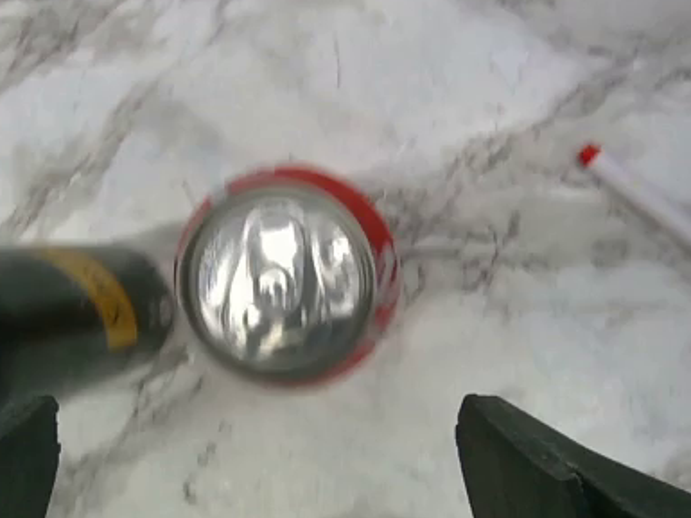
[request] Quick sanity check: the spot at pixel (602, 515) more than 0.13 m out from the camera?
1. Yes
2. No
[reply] 2.
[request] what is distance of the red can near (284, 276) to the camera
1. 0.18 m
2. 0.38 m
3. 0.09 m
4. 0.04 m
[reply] 1.
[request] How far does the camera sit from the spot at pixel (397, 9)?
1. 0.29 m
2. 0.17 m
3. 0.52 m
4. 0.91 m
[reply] 1.
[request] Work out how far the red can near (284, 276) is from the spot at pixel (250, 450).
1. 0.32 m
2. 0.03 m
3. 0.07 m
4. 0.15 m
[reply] 4.
